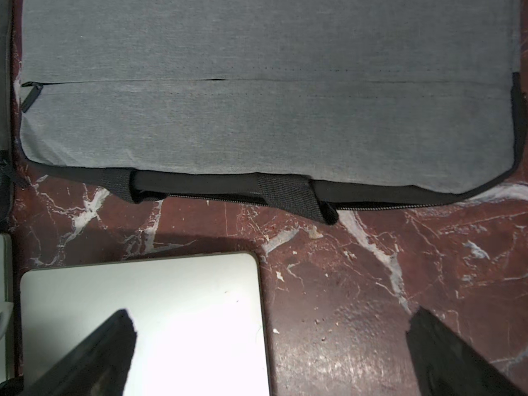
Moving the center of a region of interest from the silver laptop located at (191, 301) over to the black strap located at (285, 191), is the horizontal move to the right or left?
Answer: right
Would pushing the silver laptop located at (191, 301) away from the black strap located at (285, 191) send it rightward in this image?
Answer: no
